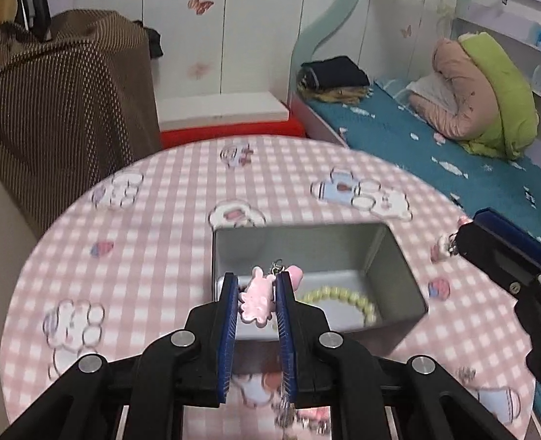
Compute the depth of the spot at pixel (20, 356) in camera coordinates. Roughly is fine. It's roughly 180 mm from the lens.
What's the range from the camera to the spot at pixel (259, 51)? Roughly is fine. It's about 1416 mm away.
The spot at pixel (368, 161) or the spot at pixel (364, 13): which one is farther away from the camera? The spot at pixel (364, 13), it's more distant.
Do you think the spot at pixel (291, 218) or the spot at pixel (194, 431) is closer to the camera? The closer one is the spot at pixel (194, 431).
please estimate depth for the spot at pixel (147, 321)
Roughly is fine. I'd say 236 mm.
